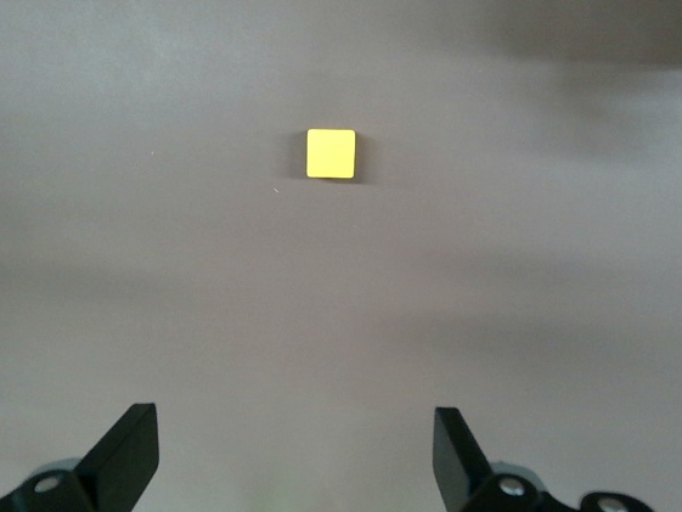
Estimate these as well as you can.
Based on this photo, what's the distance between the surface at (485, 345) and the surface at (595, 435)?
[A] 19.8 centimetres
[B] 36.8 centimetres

[A] 19.8 centimetres

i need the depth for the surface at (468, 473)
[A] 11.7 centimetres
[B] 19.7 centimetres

[A] 11.7 centimetres

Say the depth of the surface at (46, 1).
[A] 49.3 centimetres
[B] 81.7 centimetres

[A] 49.3 centimetres

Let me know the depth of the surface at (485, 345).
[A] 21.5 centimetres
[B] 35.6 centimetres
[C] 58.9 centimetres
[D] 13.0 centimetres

[C] 58.9 centimetres

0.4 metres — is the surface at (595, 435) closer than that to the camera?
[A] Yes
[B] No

[B] No

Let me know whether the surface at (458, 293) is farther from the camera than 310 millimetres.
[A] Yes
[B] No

[A] Yes

